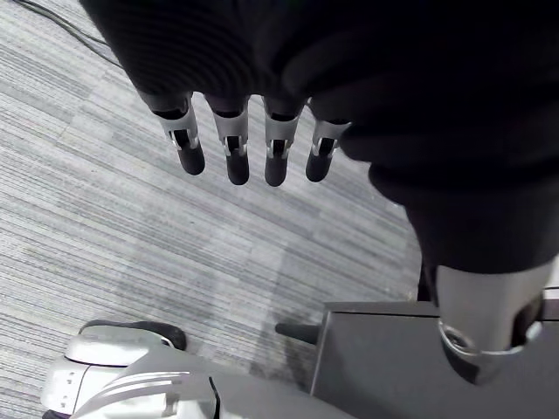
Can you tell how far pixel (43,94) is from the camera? 55.2 centimetres
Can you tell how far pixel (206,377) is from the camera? 14.3 centimetres
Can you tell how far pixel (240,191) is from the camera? 67.2 centimetres
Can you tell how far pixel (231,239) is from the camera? 63.5 centimetres
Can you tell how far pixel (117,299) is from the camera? 52.1 centimetres
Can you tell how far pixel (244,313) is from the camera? 60.6 centimetres
